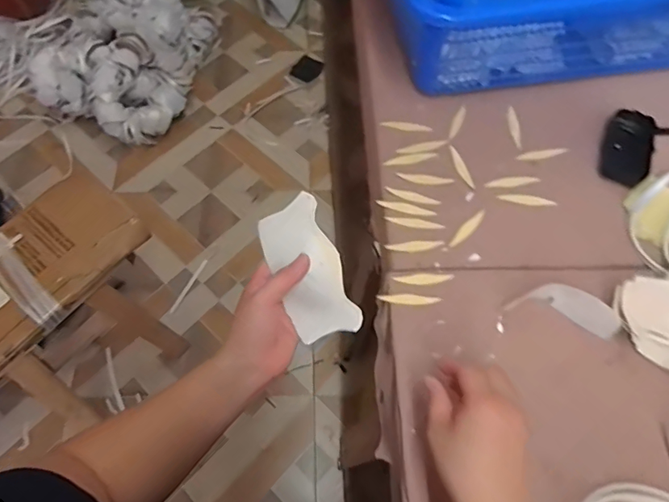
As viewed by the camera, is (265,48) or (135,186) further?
(265,48)

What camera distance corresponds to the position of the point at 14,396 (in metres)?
1.074

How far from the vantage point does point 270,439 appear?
3.521 feet

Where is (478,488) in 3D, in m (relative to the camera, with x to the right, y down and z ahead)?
(0.102, 0.170, 0.345)

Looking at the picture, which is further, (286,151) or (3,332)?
(286,151)

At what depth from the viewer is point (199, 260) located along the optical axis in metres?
1.260

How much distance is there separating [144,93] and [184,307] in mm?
700

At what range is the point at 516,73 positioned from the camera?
64.3 cm

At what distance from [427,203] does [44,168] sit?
4.210 feet

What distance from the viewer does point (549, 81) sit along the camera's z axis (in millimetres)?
679

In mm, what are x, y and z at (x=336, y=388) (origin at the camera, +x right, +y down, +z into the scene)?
(4, 335, 1143)

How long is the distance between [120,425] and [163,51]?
50.50 inches

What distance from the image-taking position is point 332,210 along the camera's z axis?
1.386 meters

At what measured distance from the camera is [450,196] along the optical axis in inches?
23.39

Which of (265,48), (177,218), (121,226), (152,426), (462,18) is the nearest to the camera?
(152,426)

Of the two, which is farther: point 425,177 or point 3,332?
point 3,332

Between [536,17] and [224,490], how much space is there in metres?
1.038

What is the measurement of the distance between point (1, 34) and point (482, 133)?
67.03 inches

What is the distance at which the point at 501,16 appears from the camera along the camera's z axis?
0.529m

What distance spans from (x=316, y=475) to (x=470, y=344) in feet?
2.321

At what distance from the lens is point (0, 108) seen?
146.6cm

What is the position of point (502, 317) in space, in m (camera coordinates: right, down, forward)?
(0.179, 0.071, 0.519)

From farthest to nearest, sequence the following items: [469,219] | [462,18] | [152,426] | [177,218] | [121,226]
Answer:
[177,218] > [121,226] > [469,219] > [462,18] > [152,426]
